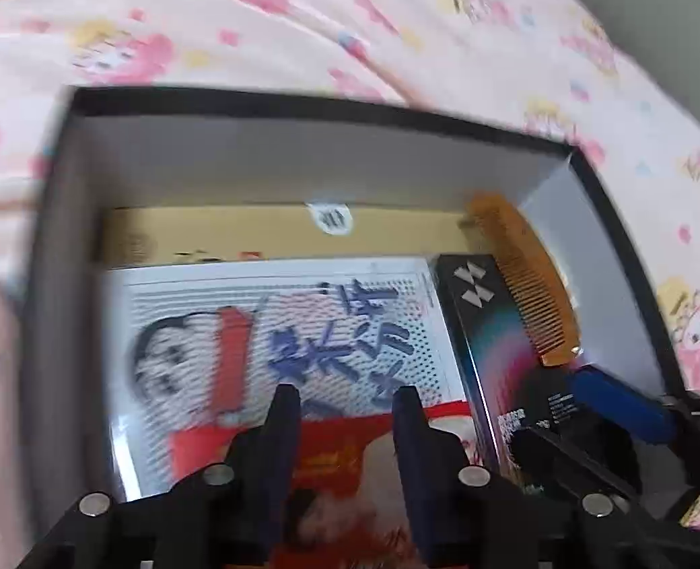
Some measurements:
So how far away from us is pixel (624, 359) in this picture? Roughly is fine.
213 millimeters.
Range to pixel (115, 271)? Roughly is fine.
161 millimeters.
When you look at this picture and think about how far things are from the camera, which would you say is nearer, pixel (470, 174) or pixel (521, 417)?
Pixel (521, 417).
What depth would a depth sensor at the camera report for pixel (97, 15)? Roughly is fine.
250 millimeters.
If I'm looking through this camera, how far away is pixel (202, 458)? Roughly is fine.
142 millimeters.
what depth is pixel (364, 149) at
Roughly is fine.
199 millimeters.
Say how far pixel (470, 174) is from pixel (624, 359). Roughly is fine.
151 millimeters.
